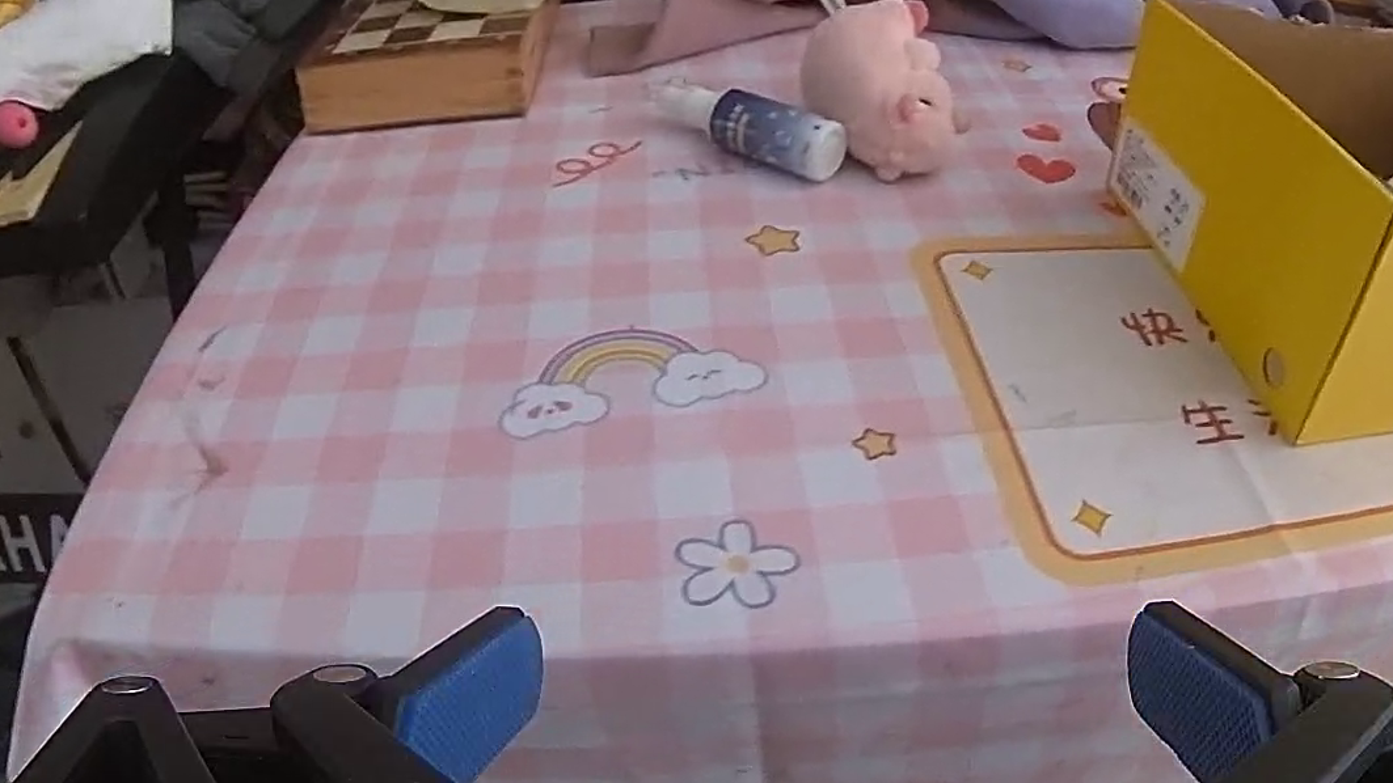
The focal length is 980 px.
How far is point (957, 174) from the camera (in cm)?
52.3
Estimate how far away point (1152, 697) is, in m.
0.127
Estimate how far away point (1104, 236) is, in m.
0.485
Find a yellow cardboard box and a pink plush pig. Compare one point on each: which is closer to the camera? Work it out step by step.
Yellow cardboard box: pixel (1363, 312), depth ≈ 32.7 cm
Pink plush pig: pixel (869, 70), depth ≈ 49.2 cm
Comparison: 32.7 < 49.2
Closer to the camera: yellow cardboard box
